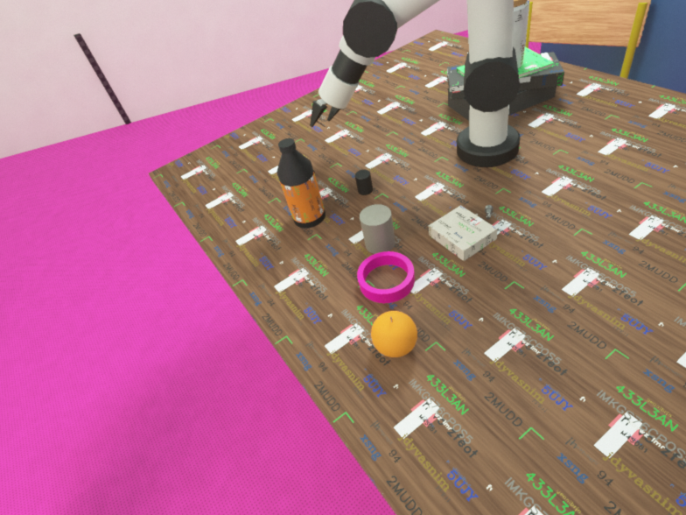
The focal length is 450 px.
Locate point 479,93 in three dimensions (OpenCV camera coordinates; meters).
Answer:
(0.251, -0.302, 0.826)

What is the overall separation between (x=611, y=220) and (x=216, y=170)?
2.842 feet

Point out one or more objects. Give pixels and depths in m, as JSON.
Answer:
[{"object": "cylinder", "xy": [377, 229], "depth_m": 0.771}, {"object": "box", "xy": [462, 232], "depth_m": 0.778}, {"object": "bottle", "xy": [299, 186], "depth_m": 0.829}]

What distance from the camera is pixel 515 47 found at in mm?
962

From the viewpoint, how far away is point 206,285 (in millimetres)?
2158

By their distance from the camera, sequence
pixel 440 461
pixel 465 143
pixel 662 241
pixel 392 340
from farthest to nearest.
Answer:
pixel 465 143 > pixel 662 241 > pixel 392 340 > pixel 440 461

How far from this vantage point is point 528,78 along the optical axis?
3.275 feet

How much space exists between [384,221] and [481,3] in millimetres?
389

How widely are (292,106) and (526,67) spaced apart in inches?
24.51

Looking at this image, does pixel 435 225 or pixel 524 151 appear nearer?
pixel 435 225

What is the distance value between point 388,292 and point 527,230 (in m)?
0.280

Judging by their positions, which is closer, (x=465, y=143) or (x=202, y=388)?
(x=465, y=143)

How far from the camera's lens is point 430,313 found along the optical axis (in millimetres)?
705

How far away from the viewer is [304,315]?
0.749m

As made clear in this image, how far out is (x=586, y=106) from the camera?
101.4 cm

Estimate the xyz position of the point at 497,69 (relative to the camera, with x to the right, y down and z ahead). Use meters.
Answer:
(0.272, -0.330, 0.789)

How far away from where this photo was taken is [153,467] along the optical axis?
1.577 metres

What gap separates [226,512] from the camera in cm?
142.7
